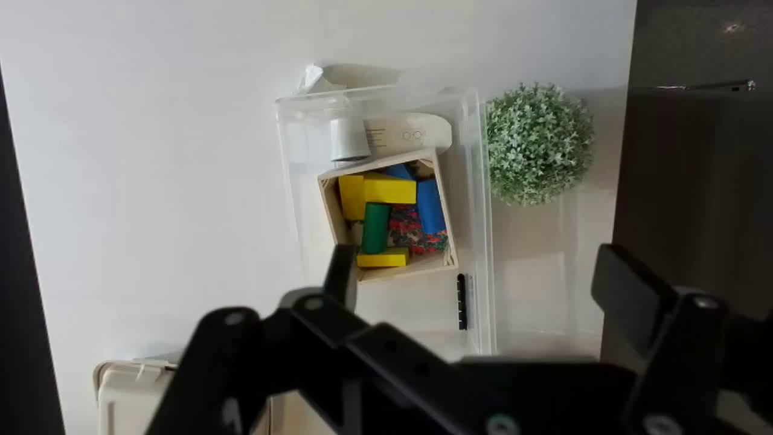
Input: the move from the small wooden box at (425, 263) to the leafy plant at (540, 121) in camera left/right, up/down, forward/back? Report lengths in mm.
Output: 98mm to the right, 142mm up, 105mm back
Input: In the wrist camera image, does the leafy plant need to be moved right or left to be at the yellow block at (390, 189)?
Output: left
Input: Image question: is the yellow block at (390, 189) up or down from the small wooden box at (425, 263)?
Output: up
